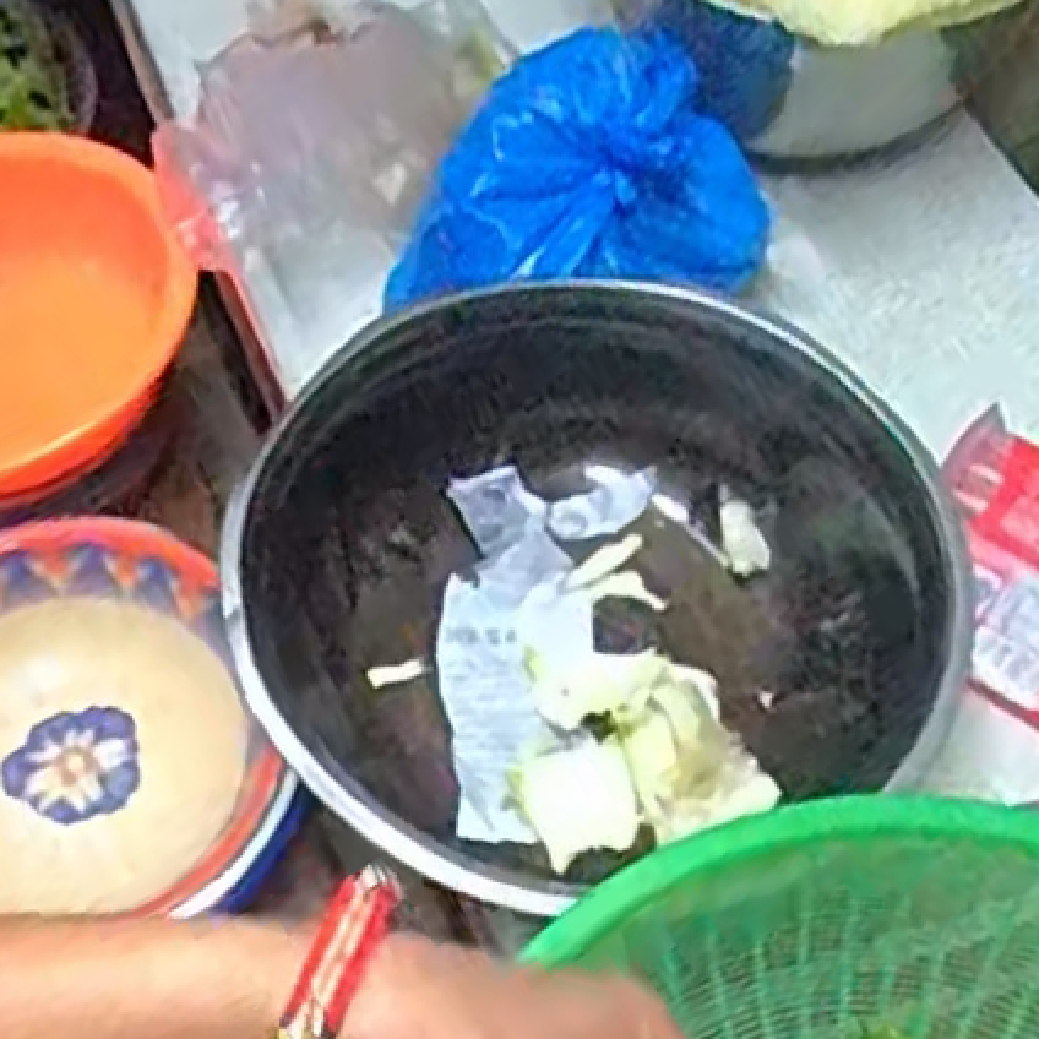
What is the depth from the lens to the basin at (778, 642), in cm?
65.3
